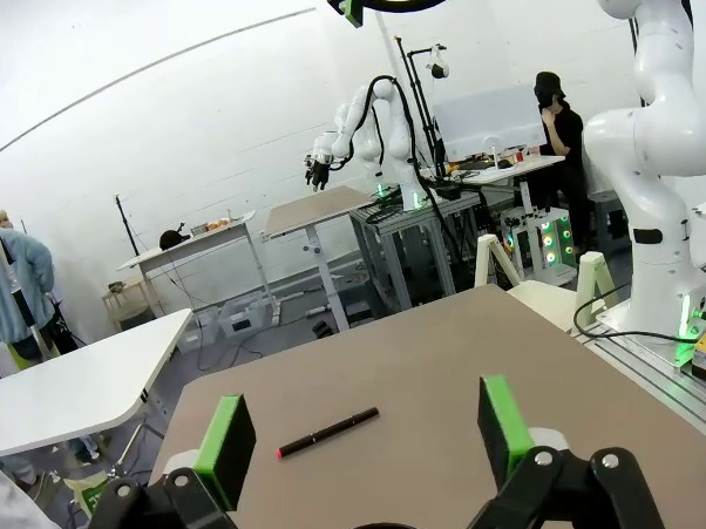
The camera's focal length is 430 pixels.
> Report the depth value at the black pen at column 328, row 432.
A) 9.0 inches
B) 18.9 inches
B)
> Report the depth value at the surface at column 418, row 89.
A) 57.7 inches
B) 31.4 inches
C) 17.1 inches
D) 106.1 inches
D)
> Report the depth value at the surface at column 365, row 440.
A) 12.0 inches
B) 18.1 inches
B)
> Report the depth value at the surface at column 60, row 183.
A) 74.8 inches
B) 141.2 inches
B)
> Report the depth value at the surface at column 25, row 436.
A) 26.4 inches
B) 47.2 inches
A)
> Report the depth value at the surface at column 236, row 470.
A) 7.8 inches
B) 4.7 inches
B)
